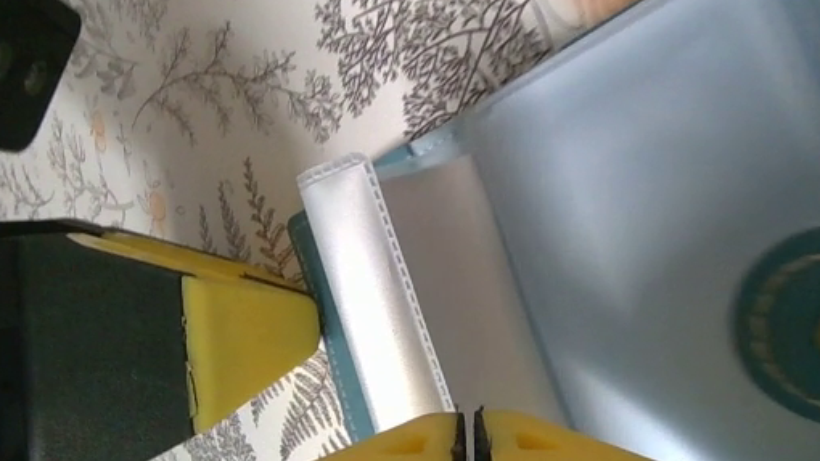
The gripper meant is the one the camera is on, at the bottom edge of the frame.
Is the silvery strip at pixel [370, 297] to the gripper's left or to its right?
Left

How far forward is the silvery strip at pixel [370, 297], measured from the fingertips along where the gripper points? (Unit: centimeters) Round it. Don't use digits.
Four centimetres

